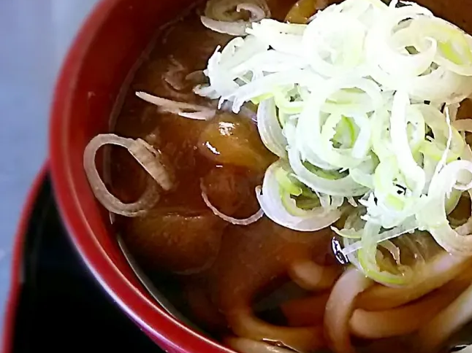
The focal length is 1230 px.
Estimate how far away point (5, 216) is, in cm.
40.6
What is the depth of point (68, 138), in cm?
30.7
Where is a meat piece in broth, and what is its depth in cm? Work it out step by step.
Pixel: (174, 240)
Edges: (122, 235), (221, 242)
Size in the image = sqrt((221 - 122)^2 + (242 - 235)^2) = 99 px
Physical size ≈ 2.6 cm
Depth = focal length * physical size / size in the image = 1230 * 2.6 / 99 = 32.3 cm
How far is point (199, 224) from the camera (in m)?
0.322
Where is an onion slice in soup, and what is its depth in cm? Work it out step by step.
Pixel: (142, 160)
Edges: (88, 144), (158, 198)
Size in the image = sqrt((158 - 88)^2 + (198 - 144)^2) = 88 px
Physical size ≈ 2.3 cm
Depth = focal length * physical size / size in the image = 1230 * 2.3 / 88 = 32.1 cm
